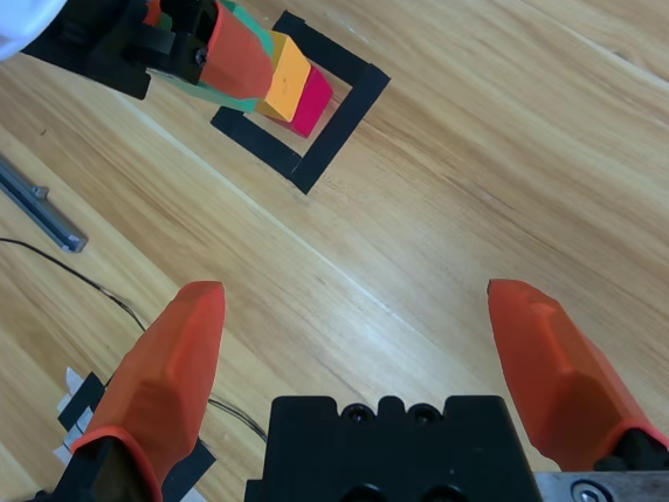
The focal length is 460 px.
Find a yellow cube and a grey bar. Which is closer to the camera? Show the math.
Yellow cube: pixel (290, 67), depth ≈ 27.2 cm
Grey bar: pixel (28, 197), depth ≈ 38.9 cm
Depths: 27.2 < 38.9
Closer to the camera: yellow cube
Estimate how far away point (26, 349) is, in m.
0.404
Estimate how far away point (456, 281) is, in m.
0.309
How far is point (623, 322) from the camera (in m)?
0.282
